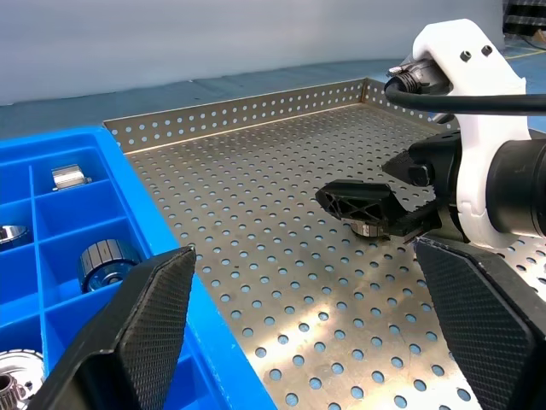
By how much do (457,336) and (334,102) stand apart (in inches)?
17.49

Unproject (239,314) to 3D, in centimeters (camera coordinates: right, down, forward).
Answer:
(-2.0, 6.4, 20.0)

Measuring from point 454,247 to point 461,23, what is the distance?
13.6 cm

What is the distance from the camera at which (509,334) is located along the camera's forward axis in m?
0.06

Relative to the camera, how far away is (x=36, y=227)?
19.5 centimetres

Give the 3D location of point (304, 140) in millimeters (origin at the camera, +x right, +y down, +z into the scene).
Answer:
(37, -76, 390)

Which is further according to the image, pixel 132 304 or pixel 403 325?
pixel 403 325

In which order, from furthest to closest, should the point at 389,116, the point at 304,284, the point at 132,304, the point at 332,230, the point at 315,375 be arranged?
the point at 389,116 → the point at 332,230 → the point at 304,284 → the point at 315,375 → the point at 132,304

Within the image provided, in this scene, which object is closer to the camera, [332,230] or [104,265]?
[104,265]

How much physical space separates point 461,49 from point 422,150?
0.05m

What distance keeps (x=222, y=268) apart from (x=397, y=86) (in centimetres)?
15.1

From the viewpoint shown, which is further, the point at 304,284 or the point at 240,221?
the point at 240,221

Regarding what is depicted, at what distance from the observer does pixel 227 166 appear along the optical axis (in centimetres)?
33.7

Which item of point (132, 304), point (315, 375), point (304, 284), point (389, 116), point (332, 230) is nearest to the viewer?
point (132, 304)

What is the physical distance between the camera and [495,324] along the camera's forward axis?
0.07m

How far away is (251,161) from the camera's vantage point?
346mm

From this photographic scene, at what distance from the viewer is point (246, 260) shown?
0.766 feet

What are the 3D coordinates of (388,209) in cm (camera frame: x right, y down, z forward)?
(7.0, 0.2, 20.5)

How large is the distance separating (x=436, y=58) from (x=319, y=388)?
169 mm

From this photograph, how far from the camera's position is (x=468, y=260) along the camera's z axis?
78 mm

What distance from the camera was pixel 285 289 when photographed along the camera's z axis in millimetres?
214

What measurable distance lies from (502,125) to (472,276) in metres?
0.12

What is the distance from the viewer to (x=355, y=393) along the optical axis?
166mm
